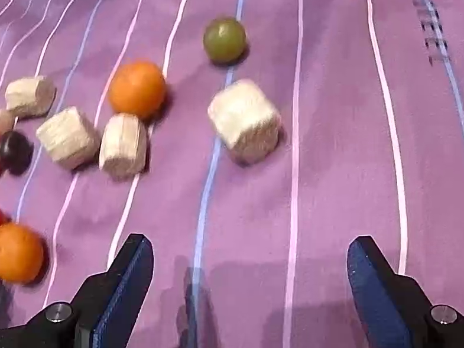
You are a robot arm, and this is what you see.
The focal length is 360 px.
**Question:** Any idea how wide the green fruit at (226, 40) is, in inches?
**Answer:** 1 in.

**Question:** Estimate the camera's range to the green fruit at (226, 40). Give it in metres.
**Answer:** 0.20 m.

